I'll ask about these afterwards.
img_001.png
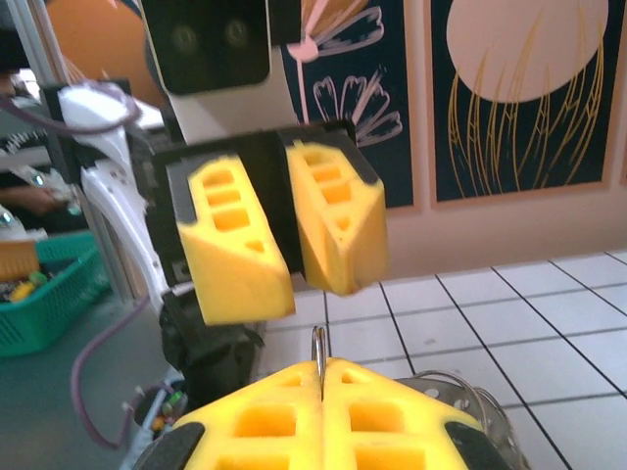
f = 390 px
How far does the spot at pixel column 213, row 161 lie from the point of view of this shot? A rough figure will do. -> 146 mm
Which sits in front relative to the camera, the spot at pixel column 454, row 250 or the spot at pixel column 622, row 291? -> The spot at pixel column 622, row 291
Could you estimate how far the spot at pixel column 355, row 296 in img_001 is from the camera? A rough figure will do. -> 662 mm
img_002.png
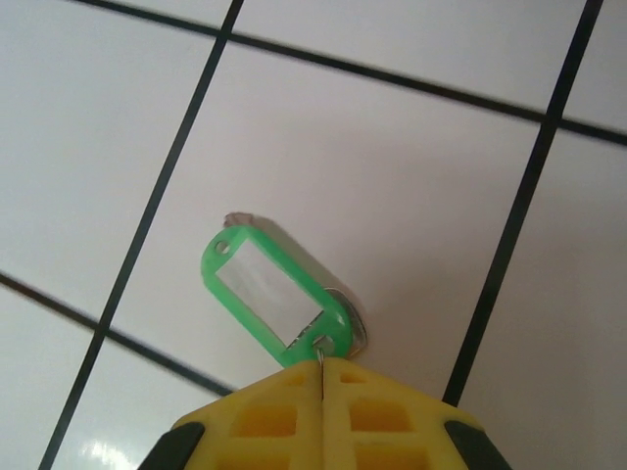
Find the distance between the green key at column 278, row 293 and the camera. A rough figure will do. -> 108 mm
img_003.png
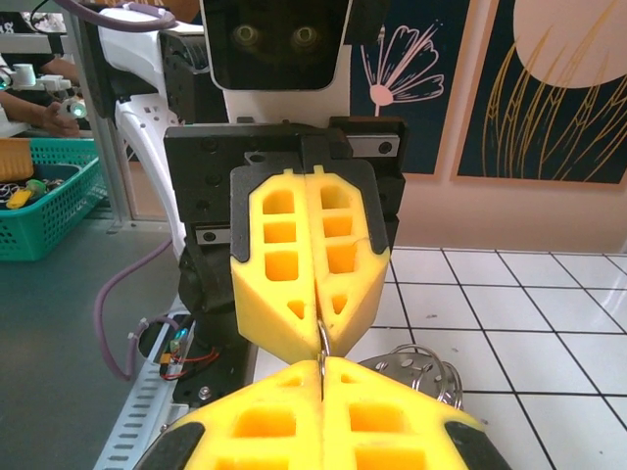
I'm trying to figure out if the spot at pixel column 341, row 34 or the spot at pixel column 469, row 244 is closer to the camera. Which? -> The spot at pixel column 341, row 34
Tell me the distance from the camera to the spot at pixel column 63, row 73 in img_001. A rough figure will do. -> 631 mm
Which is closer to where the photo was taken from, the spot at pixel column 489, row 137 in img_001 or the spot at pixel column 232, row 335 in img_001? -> The spot at pixel column 232, row 335 in img_001
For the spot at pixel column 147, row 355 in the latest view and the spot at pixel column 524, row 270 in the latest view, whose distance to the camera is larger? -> The spot at pixel column 524, row 270 in the latest view
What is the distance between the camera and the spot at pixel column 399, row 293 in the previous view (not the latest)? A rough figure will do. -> 102 mm
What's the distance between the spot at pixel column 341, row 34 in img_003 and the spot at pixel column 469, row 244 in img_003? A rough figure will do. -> 713 mm
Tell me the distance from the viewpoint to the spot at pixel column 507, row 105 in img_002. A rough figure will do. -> 103 mm
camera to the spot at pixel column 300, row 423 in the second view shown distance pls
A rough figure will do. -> 64 mm
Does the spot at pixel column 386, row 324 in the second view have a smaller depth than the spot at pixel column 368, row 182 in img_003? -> Yes
